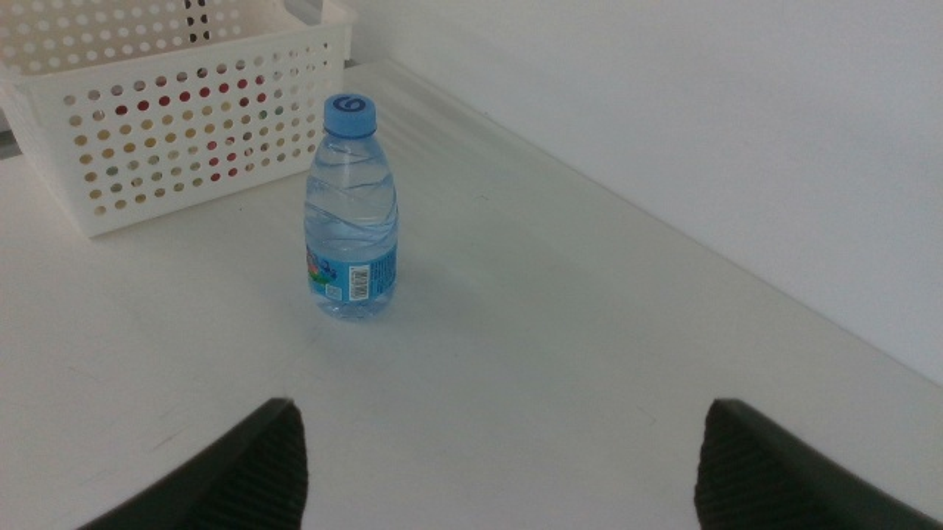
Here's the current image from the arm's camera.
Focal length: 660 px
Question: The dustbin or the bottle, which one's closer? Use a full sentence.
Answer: Between the dustbin and the bottle, the nearer to the camera turns out to be the bottle.

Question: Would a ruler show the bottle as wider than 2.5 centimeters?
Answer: Yes.

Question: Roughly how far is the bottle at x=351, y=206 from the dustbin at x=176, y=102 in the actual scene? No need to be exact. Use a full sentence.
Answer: The 3D distance between the bottle and the dustbin comes to 18 centimeters.

